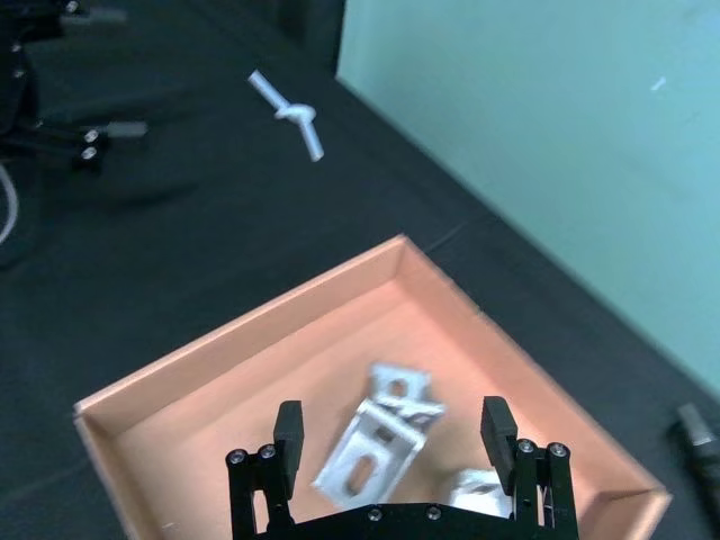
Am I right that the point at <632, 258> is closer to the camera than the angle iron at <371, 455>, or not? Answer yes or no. No
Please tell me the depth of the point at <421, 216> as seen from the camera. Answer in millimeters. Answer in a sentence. Relative to the camera, the point at <421, 216> sits at a depth of 365 mm.
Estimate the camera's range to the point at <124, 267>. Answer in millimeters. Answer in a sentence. Along the camera's viewing axis, the point at <124, 267> is 288 mm out.
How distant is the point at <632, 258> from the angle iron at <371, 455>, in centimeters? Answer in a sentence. Taking depth into account, the angle iron at <371, 455> and the point at <632, 258> are 55.2 cm apart.
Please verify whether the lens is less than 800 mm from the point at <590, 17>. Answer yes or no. Yes
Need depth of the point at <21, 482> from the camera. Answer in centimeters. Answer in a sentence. From the lens, the point at <21, 482> is about 20.7 cm away.
